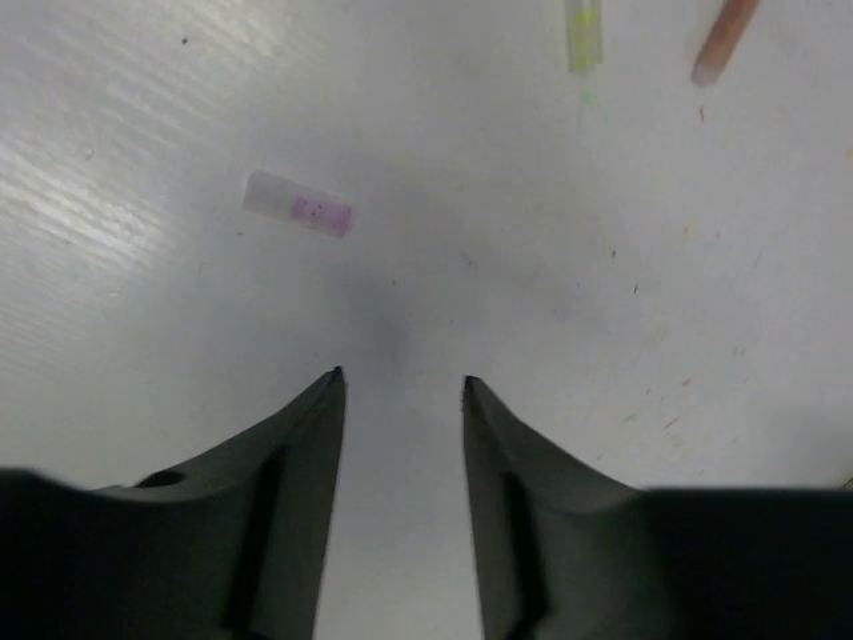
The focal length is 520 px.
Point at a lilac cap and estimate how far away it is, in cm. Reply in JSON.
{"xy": [299, 204], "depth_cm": 20.1}
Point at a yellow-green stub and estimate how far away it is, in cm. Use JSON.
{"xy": [583, 34], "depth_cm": 21.2}
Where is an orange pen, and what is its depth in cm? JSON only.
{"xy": [724, 38], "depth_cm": 23.0}
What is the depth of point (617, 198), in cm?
24.5
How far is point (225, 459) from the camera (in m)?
0.084
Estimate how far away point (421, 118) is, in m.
0.204
